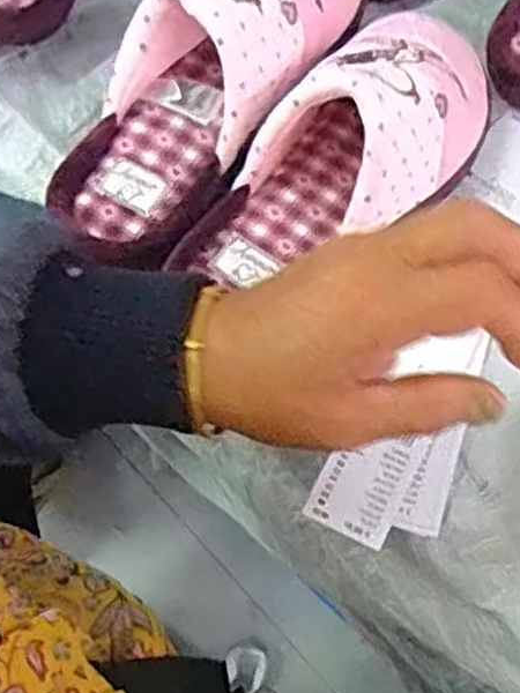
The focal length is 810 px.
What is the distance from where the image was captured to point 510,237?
0.968 ft

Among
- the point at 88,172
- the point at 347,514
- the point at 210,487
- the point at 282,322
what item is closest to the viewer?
the point at 282,322

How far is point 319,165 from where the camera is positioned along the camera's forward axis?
46.8cm

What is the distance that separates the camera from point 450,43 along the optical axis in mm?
477

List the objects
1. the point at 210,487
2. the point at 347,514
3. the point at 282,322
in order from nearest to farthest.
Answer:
the point at 282,322, the point at 347,514, the point at 210,487

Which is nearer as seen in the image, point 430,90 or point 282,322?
point 282,322

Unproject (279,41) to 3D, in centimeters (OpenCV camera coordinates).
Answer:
(1.1, -16.0, 45.8)

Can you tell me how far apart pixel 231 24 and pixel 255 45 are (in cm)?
1.7

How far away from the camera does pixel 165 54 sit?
47.1 centimetres

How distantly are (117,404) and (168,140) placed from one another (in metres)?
0.192

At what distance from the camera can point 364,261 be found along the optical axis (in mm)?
295

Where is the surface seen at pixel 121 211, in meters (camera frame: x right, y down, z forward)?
(-0.073, -0.070, 0.453)

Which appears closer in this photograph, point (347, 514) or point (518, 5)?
point (347, 514)

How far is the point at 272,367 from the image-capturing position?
0.966 ft

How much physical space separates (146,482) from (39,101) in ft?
1.662

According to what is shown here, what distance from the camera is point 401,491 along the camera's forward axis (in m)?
0.414

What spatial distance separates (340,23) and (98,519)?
609 mm

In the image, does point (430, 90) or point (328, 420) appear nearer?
point (328, 420)

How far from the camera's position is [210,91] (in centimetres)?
48.1

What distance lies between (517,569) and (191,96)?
31.4 cm

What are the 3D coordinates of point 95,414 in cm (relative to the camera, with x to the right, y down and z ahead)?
(-6.7, 2.9, 33.7)

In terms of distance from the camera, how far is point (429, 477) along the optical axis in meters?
0.418

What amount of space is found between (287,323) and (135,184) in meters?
0.199
